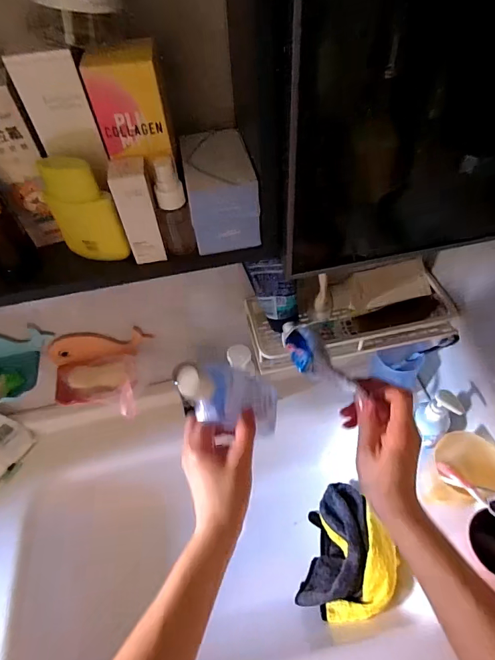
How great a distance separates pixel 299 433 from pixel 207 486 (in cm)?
39.9

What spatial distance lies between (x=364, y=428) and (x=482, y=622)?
7.08 inches

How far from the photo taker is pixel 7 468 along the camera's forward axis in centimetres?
68.8

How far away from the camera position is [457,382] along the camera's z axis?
61.4 centimetres

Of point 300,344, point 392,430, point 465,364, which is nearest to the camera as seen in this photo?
point 392,430

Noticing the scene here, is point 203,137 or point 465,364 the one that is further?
point 465,364

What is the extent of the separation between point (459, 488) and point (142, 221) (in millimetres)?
520

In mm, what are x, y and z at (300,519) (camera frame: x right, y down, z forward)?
(97, 351, 736)

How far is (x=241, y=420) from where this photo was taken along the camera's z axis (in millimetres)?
409

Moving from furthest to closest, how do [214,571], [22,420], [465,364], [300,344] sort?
[22,420] > [465,364] > [300,344] > [214,571]

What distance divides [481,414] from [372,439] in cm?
26.3

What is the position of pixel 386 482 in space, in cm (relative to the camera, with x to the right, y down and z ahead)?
(13.8, 15.2, 39.4)

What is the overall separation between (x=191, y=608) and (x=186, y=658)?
0.127 feet

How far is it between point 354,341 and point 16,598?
2.065 ft

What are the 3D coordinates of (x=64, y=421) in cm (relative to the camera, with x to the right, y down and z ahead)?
(-34.4, 17.2, 74.8)

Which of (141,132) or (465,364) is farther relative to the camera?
(465,364)

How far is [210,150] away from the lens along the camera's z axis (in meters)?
0.371

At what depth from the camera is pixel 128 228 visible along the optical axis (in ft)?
1.135

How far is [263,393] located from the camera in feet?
1.541

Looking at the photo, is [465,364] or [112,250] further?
[465,364]

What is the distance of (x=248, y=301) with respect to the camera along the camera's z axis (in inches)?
24.13

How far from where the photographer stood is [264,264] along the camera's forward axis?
0.531 metres

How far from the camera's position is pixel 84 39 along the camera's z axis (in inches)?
11.25
